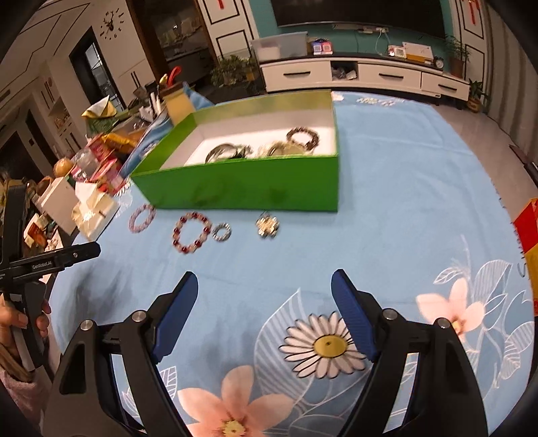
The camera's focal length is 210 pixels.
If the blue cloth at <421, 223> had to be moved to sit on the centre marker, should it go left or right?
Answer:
left
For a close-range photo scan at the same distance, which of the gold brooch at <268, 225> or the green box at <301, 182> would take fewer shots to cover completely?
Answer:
the gold brooch
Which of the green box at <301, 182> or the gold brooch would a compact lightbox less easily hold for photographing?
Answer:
the green box
